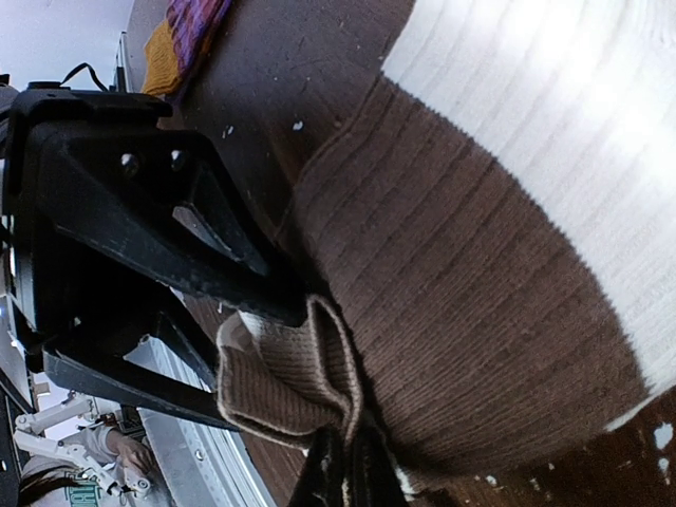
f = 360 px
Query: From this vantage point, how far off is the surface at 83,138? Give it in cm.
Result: ~7 cm
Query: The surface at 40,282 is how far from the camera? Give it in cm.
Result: ~8 cm
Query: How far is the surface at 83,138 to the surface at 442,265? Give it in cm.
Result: ~9 cm
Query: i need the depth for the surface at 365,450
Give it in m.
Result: ~0.08 m
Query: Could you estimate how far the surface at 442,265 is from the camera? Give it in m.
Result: ~0.08 m
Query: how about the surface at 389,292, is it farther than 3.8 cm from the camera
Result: yes
